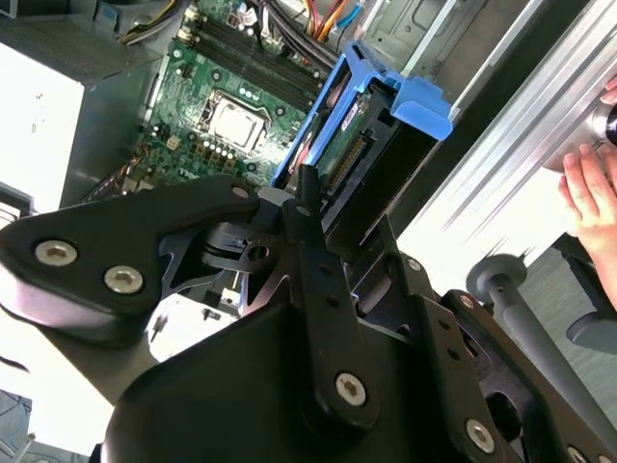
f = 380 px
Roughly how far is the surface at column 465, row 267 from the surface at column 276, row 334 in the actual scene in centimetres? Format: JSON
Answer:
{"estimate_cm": 50.4}
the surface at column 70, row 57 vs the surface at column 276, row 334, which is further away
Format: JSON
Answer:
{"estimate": "surface at column 70, row 57"}
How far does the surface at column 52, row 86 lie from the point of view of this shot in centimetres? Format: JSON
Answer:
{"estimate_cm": 27.1}
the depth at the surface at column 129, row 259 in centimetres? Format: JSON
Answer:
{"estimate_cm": 7.2}
